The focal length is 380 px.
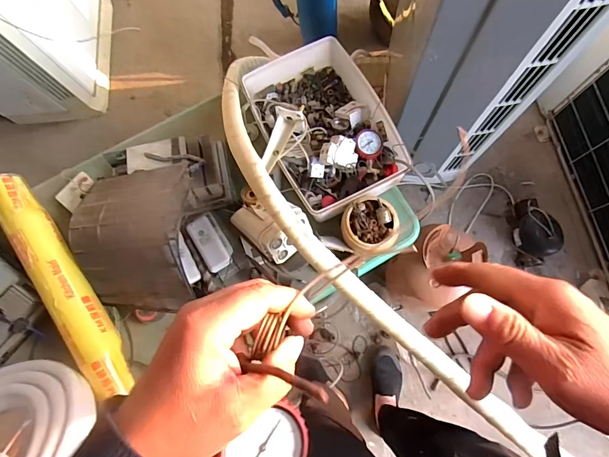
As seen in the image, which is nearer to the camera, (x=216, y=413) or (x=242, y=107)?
(x=216, y=413)

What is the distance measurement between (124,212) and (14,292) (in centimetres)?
33.8

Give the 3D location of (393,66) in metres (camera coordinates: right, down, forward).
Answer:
(0.329, -0.596, 1.374)

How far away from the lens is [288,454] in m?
0.271

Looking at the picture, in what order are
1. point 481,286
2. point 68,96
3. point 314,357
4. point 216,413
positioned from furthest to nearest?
point 68,96 → point 314,357 → point 481,286 → point 216,413

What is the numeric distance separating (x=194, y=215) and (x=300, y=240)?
0.361 metres

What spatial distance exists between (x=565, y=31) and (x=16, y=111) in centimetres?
188.1

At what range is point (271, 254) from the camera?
0.747 metres

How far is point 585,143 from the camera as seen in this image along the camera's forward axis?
4.073 feet

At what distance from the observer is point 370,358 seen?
1.294 meters

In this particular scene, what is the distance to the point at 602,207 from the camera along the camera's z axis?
1.236m

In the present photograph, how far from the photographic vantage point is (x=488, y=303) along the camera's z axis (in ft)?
0.768

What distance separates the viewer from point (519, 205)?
1287 mm

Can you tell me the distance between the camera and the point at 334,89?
0.973m

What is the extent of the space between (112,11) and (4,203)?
1.250 meters

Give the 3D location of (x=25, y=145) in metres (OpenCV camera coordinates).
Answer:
(-1.176, -0.351, 1.662)

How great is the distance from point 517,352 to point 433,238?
0.805 metres

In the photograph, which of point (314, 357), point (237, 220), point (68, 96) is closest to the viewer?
point (237, 220)

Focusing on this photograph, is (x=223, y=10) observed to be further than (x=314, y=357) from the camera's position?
Yes

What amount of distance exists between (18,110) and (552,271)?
2.163m

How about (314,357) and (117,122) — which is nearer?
(314,357)

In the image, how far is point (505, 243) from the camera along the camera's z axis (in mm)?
1376

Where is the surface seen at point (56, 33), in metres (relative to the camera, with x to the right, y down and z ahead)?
(-0.870, -0.685, 1.379)
